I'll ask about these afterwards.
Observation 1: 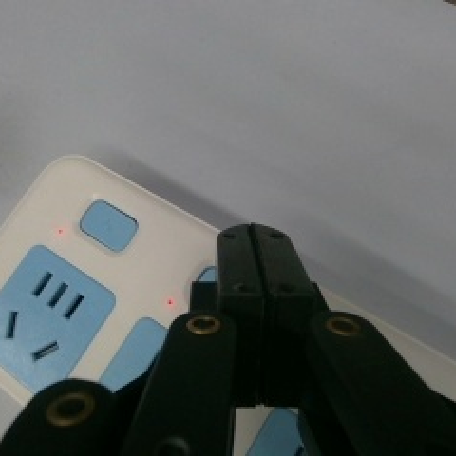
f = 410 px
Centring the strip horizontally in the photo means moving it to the right.
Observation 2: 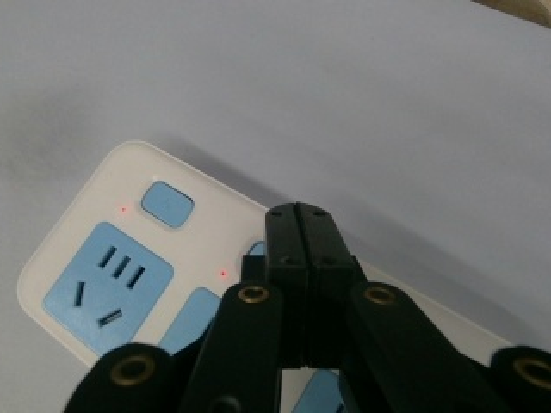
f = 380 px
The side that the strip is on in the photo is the left.
